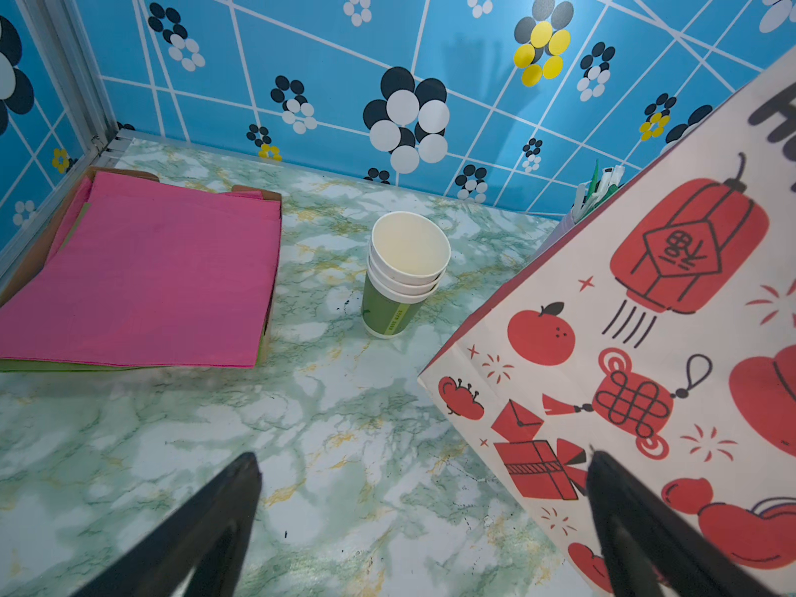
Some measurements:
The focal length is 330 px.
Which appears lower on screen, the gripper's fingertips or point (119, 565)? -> point (119, 565)
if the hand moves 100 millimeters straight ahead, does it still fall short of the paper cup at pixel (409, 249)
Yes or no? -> yes
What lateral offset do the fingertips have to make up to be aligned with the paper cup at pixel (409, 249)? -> 8 millimeters to the left
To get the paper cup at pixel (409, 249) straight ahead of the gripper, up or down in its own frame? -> down
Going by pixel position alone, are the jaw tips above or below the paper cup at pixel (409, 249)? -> below
